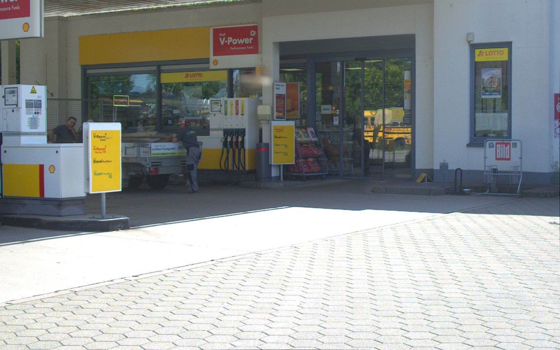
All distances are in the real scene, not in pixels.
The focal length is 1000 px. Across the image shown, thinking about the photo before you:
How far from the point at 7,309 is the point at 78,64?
20.8 m

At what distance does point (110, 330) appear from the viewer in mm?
7748

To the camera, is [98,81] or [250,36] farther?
[98,81]

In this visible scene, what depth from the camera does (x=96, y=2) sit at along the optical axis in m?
26.1

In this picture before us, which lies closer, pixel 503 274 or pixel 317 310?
pixel 317 310

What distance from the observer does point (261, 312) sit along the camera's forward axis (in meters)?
8.37

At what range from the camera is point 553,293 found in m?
9.13

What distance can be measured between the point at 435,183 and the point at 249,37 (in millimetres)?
5590

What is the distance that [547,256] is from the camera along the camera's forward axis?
11.4 m

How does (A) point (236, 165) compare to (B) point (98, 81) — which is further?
(B) point (98, 81)

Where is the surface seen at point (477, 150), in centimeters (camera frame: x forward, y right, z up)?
(2142, 427, 45)

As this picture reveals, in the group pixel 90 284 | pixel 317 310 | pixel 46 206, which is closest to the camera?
pixel 317 310

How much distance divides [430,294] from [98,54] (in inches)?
807

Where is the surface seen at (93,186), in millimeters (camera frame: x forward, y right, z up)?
(14223, -2633, -207)

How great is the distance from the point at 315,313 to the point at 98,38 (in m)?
21.0

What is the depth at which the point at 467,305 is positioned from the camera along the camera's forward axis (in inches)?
339

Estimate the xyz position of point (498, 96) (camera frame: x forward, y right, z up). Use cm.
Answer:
(2118, 466, 157)

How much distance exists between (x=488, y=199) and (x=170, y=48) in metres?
10.7

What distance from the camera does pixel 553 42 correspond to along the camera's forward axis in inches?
803

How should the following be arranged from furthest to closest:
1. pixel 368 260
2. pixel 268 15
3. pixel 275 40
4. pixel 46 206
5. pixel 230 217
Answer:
pixel 268 15, pixel 275 40, pixel 230 217, pixel 46 206, pixel 368 260

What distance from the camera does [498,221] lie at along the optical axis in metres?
15.1

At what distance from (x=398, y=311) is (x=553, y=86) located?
13.2 m

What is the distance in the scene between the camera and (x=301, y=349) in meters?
7.04
